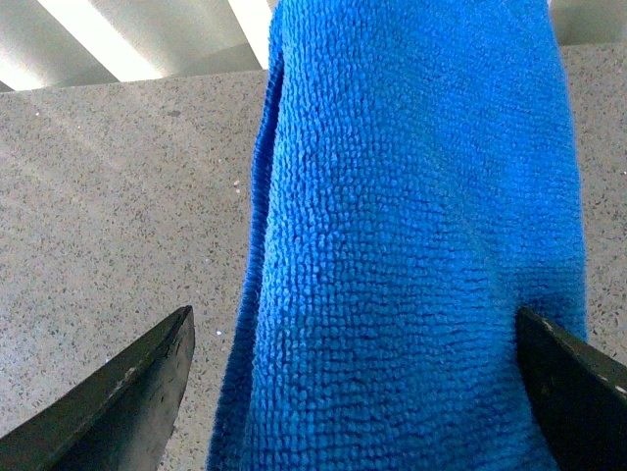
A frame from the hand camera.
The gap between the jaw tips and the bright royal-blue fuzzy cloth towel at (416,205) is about 0.036 metres.
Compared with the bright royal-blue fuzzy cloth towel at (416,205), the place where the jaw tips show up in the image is lower.
